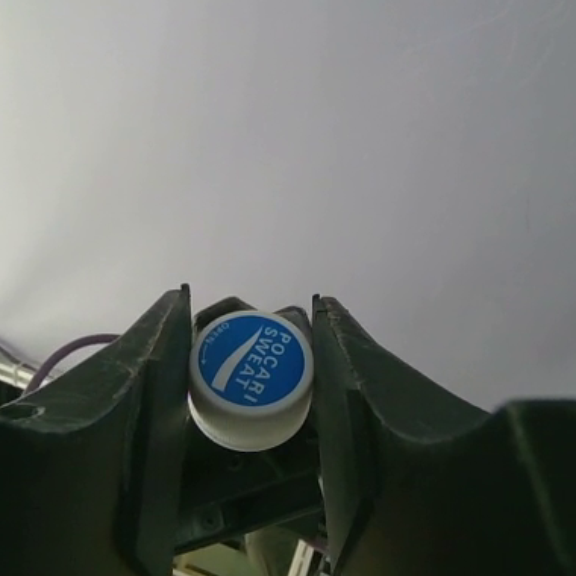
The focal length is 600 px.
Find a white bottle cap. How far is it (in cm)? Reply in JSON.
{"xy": [252, 361], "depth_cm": 13.8}
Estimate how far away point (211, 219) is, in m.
0.739
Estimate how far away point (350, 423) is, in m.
0.069
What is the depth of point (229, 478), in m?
0.211
